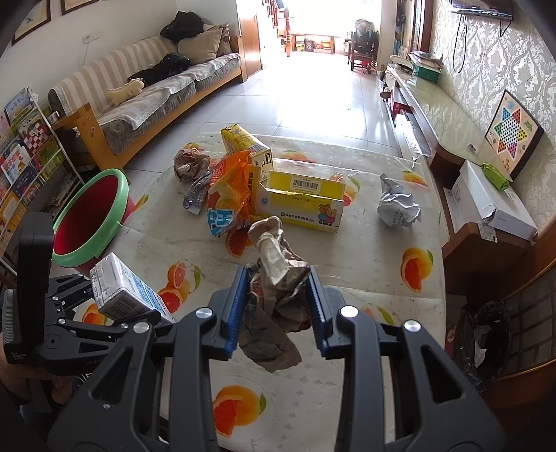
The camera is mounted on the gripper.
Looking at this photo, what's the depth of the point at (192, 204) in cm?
approx. 32 cm
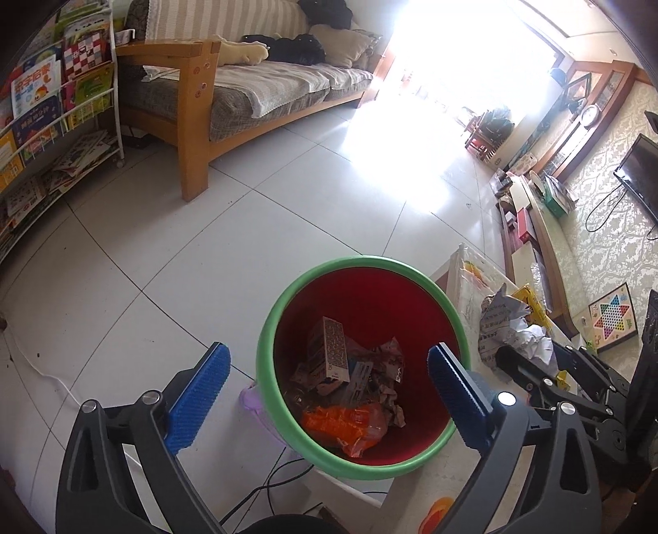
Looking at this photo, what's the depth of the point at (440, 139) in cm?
approx. 233 cm
